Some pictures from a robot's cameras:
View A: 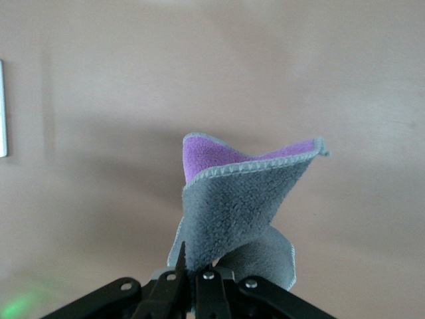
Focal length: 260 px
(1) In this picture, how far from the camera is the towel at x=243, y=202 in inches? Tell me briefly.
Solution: About 5.9 inches from the camera.
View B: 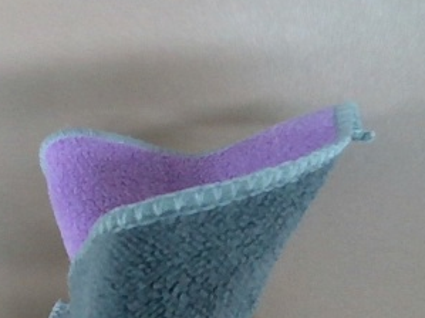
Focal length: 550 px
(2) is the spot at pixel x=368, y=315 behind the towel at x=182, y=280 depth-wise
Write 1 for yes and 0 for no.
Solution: 1
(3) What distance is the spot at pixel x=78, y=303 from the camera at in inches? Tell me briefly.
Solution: Around 6.1 inches.
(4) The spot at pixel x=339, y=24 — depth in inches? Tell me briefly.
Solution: 11.6 inches, roughly.
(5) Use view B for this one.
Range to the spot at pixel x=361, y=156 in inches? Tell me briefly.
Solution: I'd say 12.1 inches.
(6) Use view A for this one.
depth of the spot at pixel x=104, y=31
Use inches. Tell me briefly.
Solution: It's roughly 20.3 inches from the lens.
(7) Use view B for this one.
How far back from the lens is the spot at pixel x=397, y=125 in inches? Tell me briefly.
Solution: It's about 12.0 inches away.
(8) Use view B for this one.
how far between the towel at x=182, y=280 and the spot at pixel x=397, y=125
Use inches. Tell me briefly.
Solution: Around 7.5 inches, point to point.
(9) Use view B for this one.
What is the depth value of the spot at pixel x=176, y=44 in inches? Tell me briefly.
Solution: Roughly 11.8 inches from the viewpoint.
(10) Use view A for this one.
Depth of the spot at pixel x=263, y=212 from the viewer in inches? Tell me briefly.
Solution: Its depth is about 6.0 inches.
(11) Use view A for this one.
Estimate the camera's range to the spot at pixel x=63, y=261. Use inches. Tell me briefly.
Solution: Estimated at 25.2 inches.
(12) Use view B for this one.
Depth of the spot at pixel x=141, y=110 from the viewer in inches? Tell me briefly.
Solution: Its depth is about 12.0 inches.
